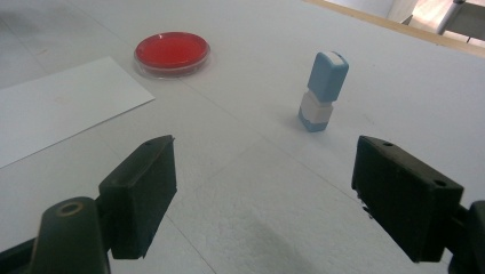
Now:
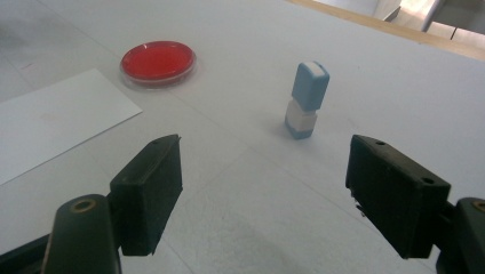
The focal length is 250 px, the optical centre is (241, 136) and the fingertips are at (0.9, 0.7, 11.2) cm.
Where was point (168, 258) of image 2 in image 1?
[178, 242]
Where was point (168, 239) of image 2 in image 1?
[178, 223]
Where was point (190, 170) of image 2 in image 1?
[201, 157]
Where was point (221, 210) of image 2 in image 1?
[232, 198]
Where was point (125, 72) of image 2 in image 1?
[139, 60]
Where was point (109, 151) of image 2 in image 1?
[120, 135]
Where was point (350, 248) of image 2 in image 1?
[366, 241]
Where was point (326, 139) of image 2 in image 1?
[341, 133]
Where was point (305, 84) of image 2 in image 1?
[322, 73]
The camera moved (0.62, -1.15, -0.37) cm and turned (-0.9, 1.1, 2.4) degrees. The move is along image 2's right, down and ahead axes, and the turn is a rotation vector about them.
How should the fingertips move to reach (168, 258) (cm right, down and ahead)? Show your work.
In image 1: (178, 242)
Lens distortion: small
With the camera's turn undone = (178, 242) rotated by (0.9, -1.1, -2.4) degrees = (178, 241)
Parallax in y = 241 − 258 = -17 px
Pixels from centre = 241 − 136 = 105 px
Depth = (focal length × move down − pixels from centre × move ahead) / parallax = (250 × (-1.15) − 105 × (-0.37)) / (-17) = (-287.5 − (-38.85)) / (-17) = -248.65 / (-17) = 14.6 cm
Right of the camera = (x − centre x) × depth / focal length = (168 − 241) × 14.6 / 250 = -4.3 cm
Down from the camera = (y − centre y) × depth / focal length = (258 − 136) × 14.6 / 250 = 7.1 cm
Offset = (right, down, depth) − fingertips = (-4.3, 7.1, 14.6) − (0.9, 0.7, 11.2) = (-5.2, 6.4, 3.4) cm
Is that point where the fingertips would close? no
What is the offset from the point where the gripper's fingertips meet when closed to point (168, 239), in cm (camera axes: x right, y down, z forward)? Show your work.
In image 1: (178, 223)
Lens distortion: small
With the camera's turn undone = (178, 223) rotated by (0.9, -1.1, -2.4) degrees = (177, 222)
Parallax in y = 222 − 239 = -17 px
Pixels from centre = 222 − 136 = 86 px
Depth = (focal length × move down − pixels from centre × move ahead) / parallax = (250 × (-1.15) − 86 × (-0.37)) / (-17) = (-287.5 − (-31.82)) / (-17) = -255.68 / (-17) = 15.0 cm
Right of the camera = (x − centre x) × depth / focal length = (168 − 241) × 15.0 / 250 = -4.4 cm
Down from the camera = (y − centre y) × depth / focal length = (239 − 136) × 15.0 / 250 = 6.2 cm
Offset = (right, down, depth) − fingertips = (-4.4, 6.2, 15.0) − (0.9, 0.7, 11.2) = (-5.3, 5.5, 3.8) cm
Is that point where the fingertips would close? no
